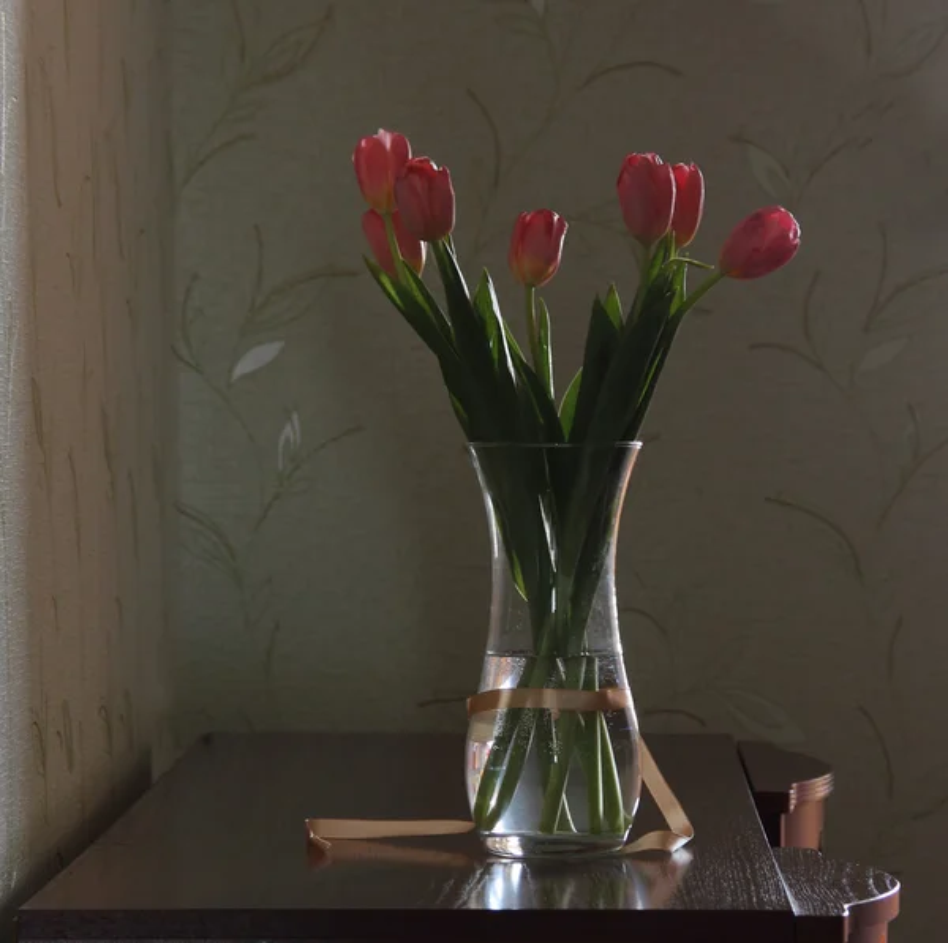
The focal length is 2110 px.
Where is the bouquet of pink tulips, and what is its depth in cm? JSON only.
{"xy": [533, 411], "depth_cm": 136.2}
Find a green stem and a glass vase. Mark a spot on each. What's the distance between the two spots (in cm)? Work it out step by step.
Green stem: pixel (511, 751), depth ≈ 133.5 cm
Glass vase: pixel (555, 651), depth ≈ 134.4 cm
Offset across the image ≈ 6.8 cm
Depth offset = 134.4 - 133.5 = 0.9 cm
Distance = √(offset across the image² + depth offset²) = √(6.8² + 0.9²) = 6.9 cm
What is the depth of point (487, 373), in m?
1.360
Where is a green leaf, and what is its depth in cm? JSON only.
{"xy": [474, 356], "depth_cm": 135.9}
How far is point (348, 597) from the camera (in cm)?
195.8
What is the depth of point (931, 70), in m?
1.923
